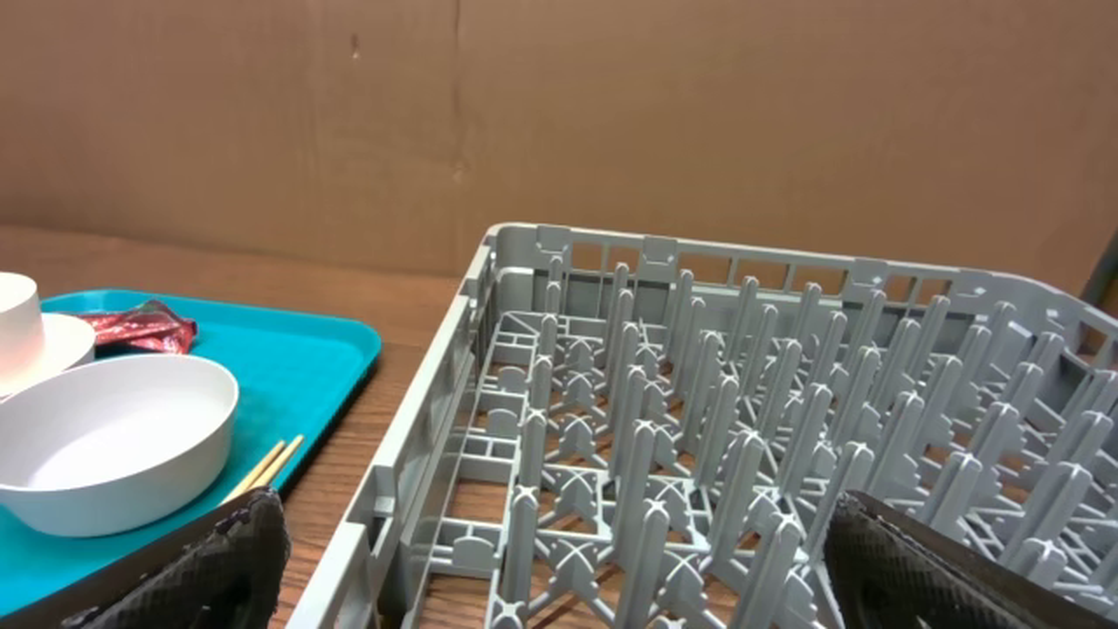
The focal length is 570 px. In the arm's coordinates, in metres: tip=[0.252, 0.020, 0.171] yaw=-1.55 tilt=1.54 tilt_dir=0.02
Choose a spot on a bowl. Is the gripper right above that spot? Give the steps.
Bowl: at (117, 428)
Going straight down, the gripper lands: below the image
Offset right in the image ~ -0.257 m
Offset up in the image ~ 0.206 m
Image right, in the arm's axes = (cos(yaw), sin(yaw)) = (cos(-1.55), sin(-1.55)) = (0.021, -1.000)
Image up, in the arm's axes = (-sin(yaw), cos(yaw)) = (1.000, 0.021)
Move = offset right * image right + offset up * image up = -0.257 * (0.021, -1.000) + 0.206 * (1.000, 0.021) = (0.201, 0.261) m
Goal = tip + move = (0.252, 0.020) + (0.201, 0.261) = (0.453, 0.281) m
Distance to move = sqrt(0.201**2 + 0.261**2) = 0.329 m
Lined up (within 0.02 m)? 0.329 >= 0.02, so no
